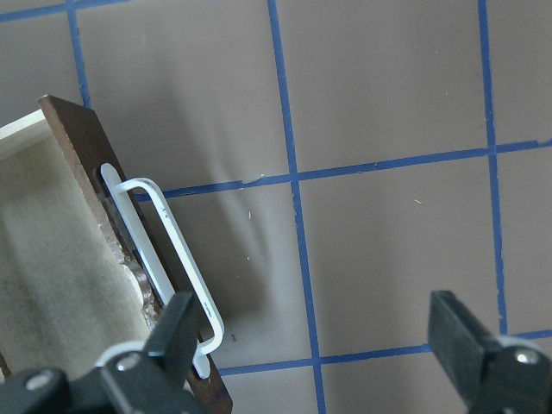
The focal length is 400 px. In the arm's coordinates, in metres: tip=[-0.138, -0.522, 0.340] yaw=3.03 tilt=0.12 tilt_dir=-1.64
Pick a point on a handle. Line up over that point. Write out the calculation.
Handle: pixel (117, 187)
Where the gripper would land: (300, 214)
Error right in the picture ~ -0.154 m
Error up in the picture ~ 0.040 m
Picture right, in the arm's axes = (cos(yaw), sin(yaw)) = (cos(3.03), sin(3.03)) = (-0.994, 0.111)
Picture up, in the arm's axes = (-sin(yaw), cos(yaw)) = (-0.111, -0.994)
Move = error right * picture right + error up * picture up = -0.154 * (-0.994, 0.111) + 0.040 * (-0.111, -0.994) = (0.149, -0.057) m
Target = tip + move = (-0.138, -0.522) + (0.149, -0.057) = (0.011, -0.579) m
Length of the move = sqrt(0.149**2 + (-0.057)**2) = 0.160 m
Lined up before moving (within 0.02 m)? 0.160 >= 0.02, so no
